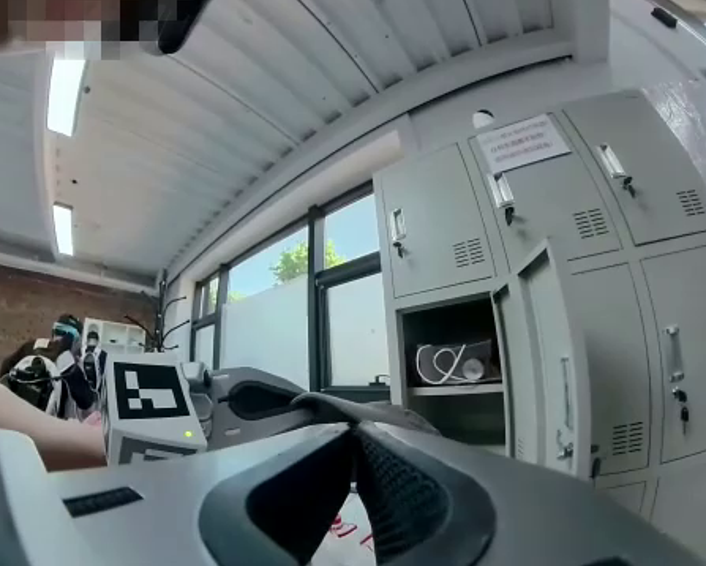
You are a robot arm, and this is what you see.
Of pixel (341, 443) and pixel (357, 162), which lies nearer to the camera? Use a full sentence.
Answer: In the comparison between pixel (341, 443) and pixel (357, 162), the closer to the camera is pixel (341, 443).
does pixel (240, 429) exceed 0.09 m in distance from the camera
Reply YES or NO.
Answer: YES.
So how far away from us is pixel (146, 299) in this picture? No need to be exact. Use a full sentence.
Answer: Pixel (146, 299) appears at a camera distance of 3.4 m.
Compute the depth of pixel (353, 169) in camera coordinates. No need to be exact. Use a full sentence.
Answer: By my estimate, pixel (353, 169) is 1.7 m from the camera.
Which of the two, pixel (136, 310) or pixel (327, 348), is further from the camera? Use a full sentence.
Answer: In terms of distance to the camera, between pixel (136, 310) and pixel (327, 348) the larger belongs to pixel (136, 310).
